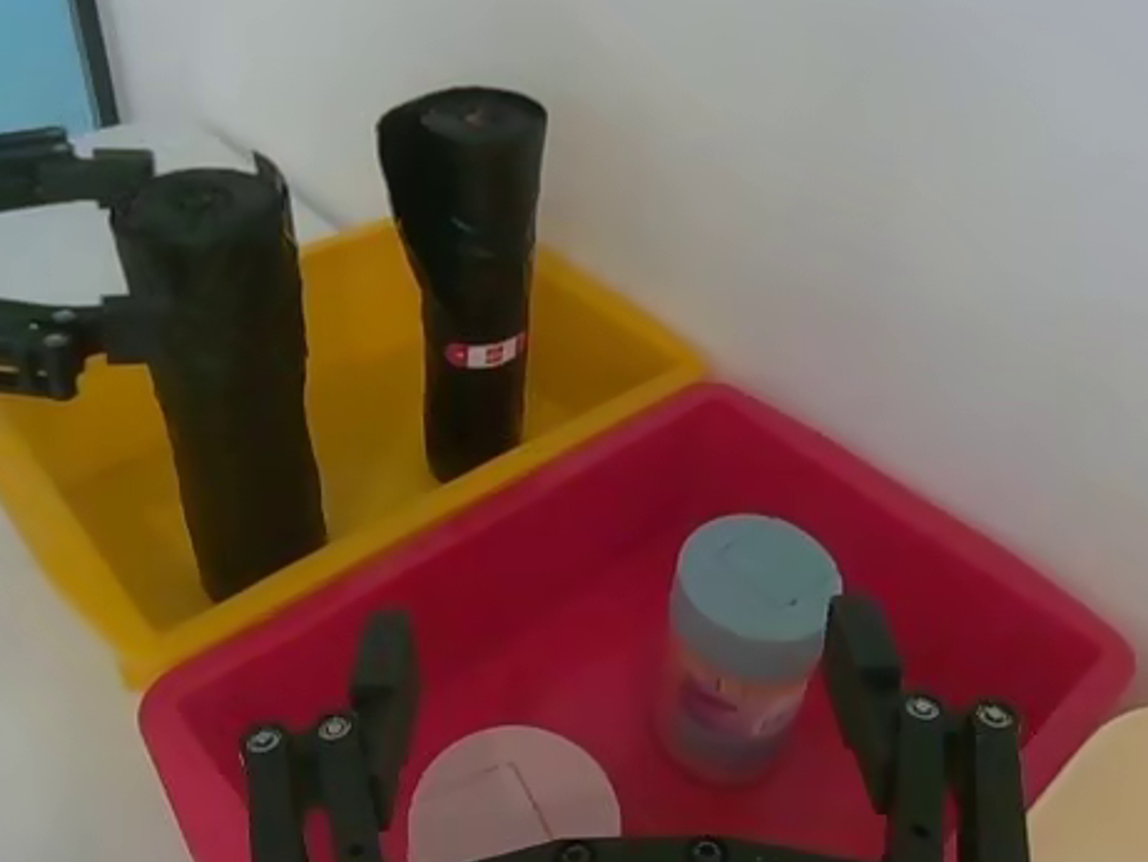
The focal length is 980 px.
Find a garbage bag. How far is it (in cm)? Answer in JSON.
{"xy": [232, 392], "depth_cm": 29.2}
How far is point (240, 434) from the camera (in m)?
0.30
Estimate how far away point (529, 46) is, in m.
0.42
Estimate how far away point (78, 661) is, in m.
0.34
